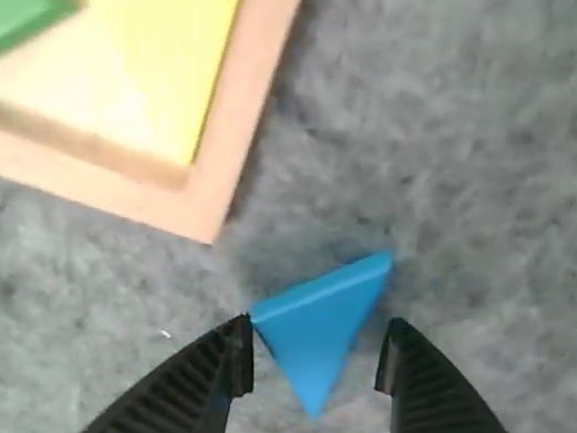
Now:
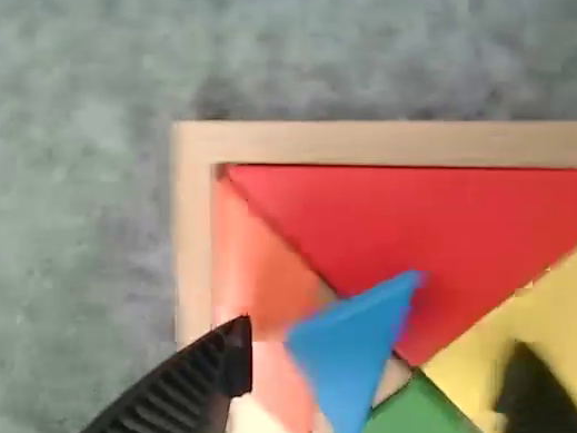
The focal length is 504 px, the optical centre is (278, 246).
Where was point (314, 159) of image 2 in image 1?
out of view
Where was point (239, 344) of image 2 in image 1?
on the gripper
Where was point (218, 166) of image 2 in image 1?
out of view
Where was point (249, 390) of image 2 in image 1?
on the gripper
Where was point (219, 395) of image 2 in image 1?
on the gripper
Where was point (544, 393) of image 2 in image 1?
on the gripper
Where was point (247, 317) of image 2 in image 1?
on the gripper
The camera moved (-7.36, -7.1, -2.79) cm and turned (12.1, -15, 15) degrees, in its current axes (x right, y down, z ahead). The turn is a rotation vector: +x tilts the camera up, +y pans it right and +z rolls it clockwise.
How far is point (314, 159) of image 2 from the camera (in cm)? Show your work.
In image 1: out of view, so can't triangulate
Estimated depth ≈ 11.8 cm
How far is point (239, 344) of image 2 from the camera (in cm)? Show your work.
In image 1: it moves with the camera, so can't triangulate
Estimated depth ≈ 11.2 cm
